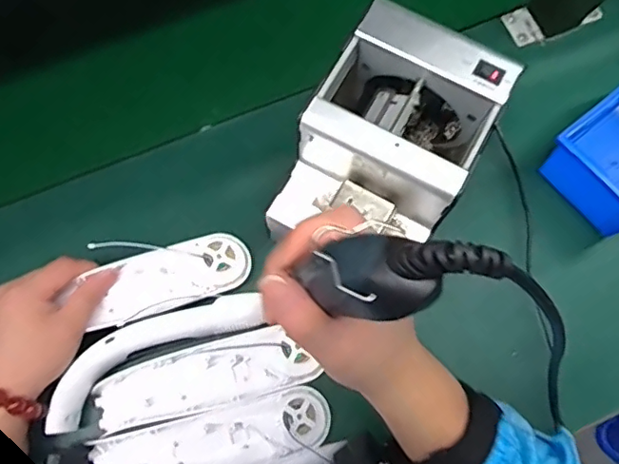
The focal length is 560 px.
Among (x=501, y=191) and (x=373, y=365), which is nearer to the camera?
(x=373, y=365)

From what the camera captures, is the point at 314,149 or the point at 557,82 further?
the point at 557,82

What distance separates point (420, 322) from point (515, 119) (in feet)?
0.74

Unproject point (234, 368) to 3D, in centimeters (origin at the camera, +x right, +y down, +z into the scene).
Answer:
(-6.3, 11.4, 46.6)

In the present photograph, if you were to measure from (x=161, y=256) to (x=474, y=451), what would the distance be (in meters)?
0.29

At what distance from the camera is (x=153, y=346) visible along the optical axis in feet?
1.51

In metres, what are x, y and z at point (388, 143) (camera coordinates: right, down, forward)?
(0.056, -0.063, 0.392)

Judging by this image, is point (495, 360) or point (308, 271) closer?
point (308, 271)

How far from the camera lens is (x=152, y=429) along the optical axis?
43.2 cm

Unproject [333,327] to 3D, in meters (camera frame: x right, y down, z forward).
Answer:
(0.012, 0.048, 0.281)

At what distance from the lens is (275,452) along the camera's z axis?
0.46m

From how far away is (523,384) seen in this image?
1.593 ft

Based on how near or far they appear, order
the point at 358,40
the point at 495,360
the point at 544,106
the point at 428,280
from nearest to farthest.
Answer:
the point at 428,280 → the point at 358,40 → the point at 495,360 → the point at 544,106

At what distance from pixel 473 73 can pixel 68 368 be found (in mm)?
384

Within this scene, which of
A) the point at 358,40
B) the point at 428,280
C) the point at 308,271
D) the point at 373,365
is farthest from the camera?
the point at 358,40

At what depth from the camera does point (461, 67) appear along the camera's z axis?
41.1 cm

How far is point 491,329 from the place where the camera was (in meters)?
0.51

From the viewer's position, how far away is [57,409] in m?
0.44

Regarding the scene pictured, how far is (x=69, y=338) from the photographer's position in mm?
435

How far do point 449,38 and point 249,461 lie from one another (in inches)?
14.36

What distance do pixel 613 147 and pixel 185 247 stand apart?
1.362ft

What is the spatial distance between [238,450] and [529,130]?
1.347 ft

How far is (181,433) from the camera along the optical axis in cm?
44.1
